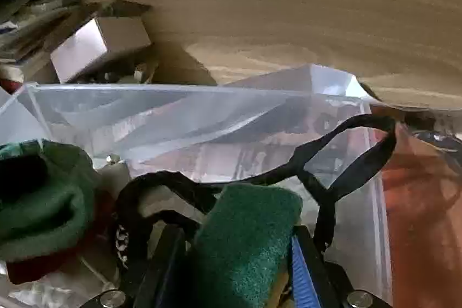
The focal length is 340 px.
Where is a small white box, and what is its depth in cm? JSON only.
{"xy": [100, 40], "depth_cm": 25.7}
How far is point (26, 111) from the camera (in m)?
0.232
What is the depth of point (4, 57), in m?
0.251
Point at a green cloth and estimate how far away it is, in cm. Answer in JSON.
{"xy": [49, 220], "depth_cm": 13.1}
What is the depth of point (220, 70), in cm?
32.4
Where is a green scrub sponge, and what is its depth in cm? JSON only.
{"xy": [234, 282], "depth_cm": 10.1}
